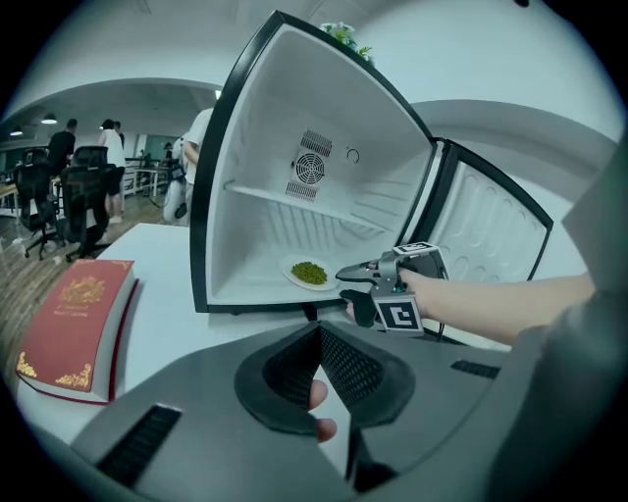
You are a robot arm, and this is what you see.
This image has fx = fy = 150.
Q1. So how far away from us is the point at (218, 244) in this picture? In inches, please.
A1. About 8 inches from the camera.

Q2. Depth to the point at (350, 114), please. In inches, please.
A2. I'd estimate 10 inches.

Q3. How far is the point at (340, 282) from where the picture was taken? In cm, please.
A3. 38 centimetres or so.

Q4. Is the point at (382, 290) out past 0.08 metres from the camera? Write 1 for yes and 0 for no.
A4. 1

